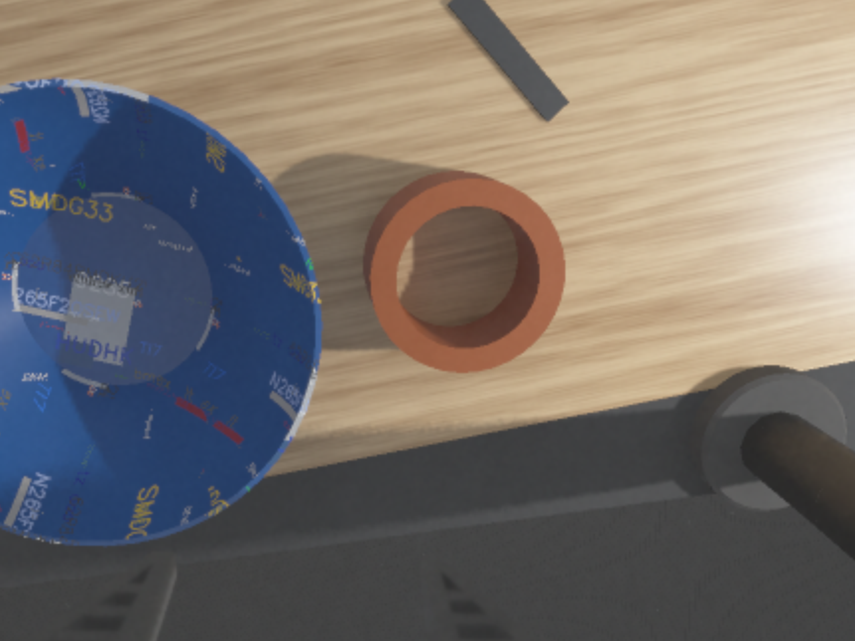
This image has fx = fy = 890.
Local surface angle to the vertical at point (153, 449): 37°
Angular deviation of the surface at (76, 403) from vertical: 42°
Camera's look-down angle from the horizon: 73°
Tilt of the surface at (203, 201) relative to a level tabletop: 51°
